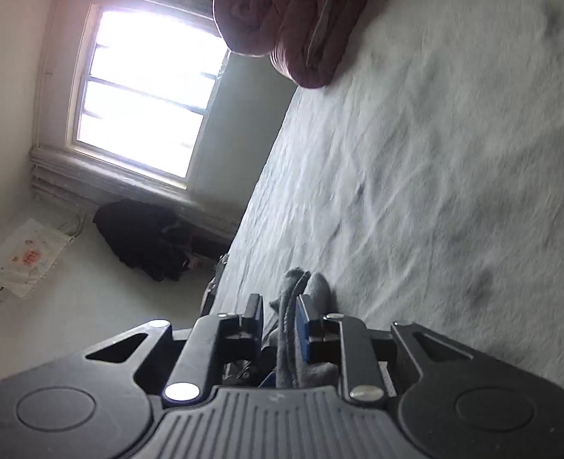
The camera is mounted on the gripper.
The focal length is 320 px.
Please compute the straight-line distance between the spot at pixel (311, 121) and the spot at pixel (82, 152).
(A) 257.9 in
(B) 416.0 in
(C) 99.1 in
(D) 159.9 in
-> C
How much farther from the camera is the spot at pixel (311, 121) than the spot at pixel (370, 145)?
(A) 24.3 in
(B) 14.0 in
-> B
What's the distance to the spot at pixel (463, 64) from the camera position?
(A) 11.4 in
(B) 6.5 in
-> B
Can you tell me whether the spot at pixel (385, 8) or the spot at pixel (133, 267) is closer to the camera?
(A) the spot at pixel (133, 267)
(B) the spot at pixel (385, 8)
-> B
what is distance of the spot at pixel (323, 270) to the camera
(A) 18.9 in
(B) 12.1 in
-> B
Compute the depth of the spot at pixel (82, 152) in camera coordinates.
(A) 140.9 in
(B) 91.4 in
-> B
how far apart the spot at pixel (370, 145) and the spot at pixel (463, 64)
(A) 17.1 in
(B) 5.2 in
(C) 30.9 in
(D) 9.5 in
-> B
